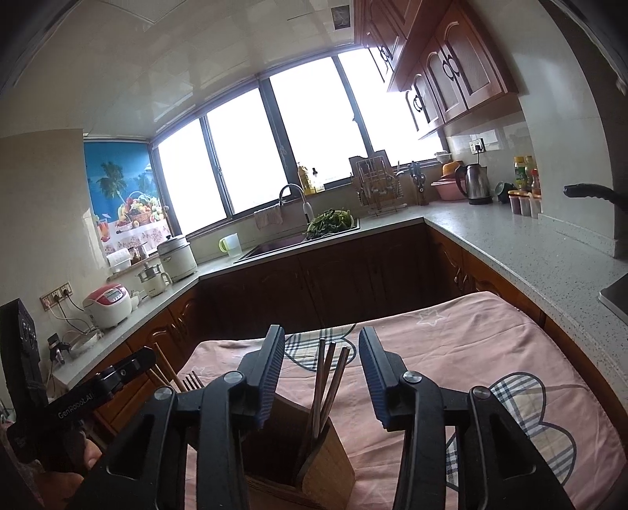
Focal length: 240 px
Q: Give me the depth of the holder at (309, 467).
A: 0.13 m.
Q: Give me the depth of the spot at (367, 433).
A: 0.27 m.
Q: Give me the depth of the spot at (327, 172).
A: 1.87 m.
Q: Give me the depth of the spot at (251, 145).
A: 1.89 m.
